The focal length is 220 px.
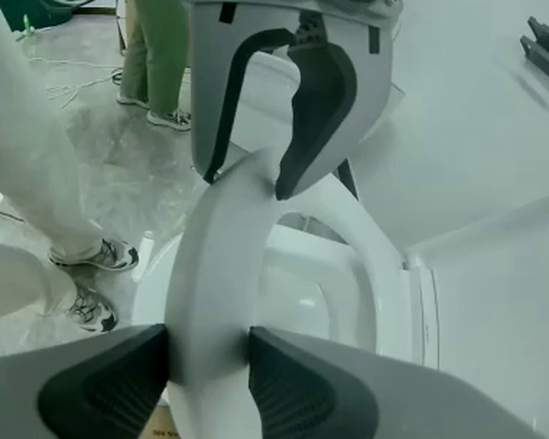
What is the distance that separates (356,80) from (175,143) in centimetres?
96.1

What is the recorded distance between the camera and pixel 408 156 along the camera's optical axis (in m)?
0.902

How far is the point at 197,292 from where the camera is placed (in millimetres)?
95

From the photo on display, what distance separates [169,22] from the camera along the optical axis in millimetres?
539

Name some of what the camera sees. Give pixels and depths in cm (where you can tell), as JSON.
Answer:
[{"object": "seat", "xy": [223, 250]}, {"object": "bowl", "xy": [307, 286], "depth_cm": 47.8}]

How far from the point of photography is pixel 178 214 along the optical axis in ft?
2.442

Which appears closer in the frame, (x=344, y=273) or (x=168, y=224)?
(x=344, y=273)

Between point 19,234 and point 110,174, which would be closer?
point 19,234

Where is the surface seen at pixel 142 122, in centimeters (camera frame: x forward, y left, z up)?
(86.4, 60.6, 48.2)

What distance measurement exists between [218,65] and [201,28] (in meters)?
0.019

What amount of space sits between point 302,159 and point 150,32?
2.823ft

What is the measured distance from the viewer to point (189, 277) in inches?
3.81

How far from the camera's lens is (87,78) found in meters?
0.836

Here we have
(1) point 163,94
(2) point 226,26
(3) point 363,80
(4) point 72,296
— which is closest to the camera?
(2) point 226,26

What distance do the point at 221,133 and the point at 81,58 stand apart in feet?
5.814

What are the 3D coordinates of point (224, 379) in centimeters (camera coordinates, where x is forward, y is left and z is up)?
(8.9, 2.0, -7.7)

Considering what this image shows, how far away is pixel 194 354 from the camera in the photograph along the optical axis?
0.086 metres

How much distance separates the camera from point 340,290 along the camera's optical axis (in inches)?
17.46
